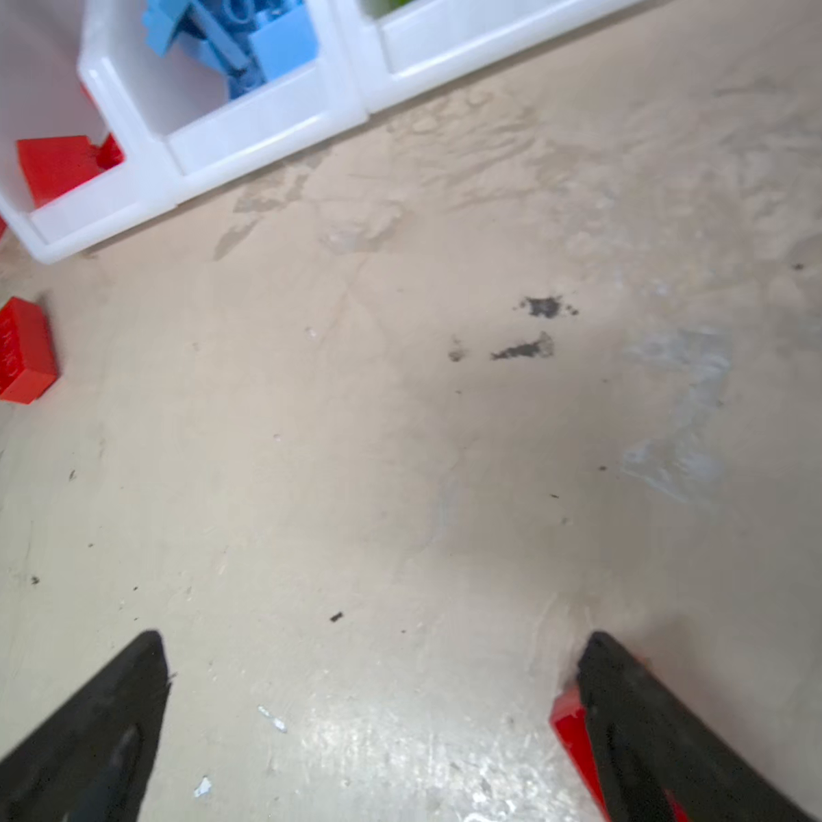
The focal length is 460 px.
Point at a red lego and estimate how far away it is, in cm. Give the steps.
Pixel: (18, 327)
Opposite edges: (14, 297), (31, 401)
Size in the image = sqrt((31 - 14)^2 + (401 - 297)^2) = 105 px
Real size: about 7.0 cm
Depth = focal length * real size / size in the image = 460 * 7.0 / 105 = 30.7 cm
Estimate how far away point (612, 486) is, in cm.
16.4
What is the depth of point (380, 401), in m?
0.210
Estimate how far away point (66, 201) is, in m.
0.273
